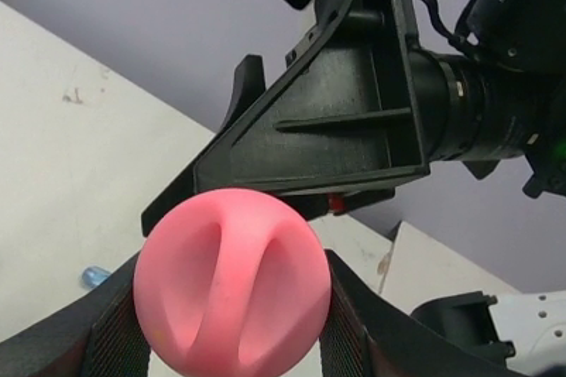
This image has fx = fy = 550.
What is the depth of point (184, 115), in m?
0.74
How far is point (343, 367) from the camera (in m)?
0.10
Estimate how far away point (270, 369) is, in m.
0.11
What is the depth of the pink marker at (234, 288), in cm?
11.3
